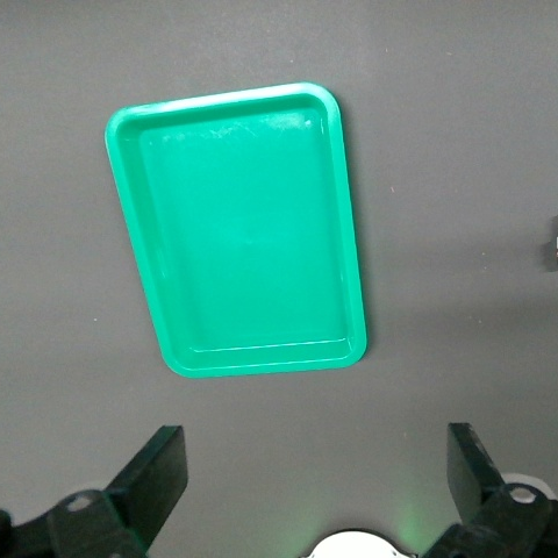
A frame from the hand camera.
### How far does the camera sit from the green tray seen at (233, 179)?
Approx. 20.7 in

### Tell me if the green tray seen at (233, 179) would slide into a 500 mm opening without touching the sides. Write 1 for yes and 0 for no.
1

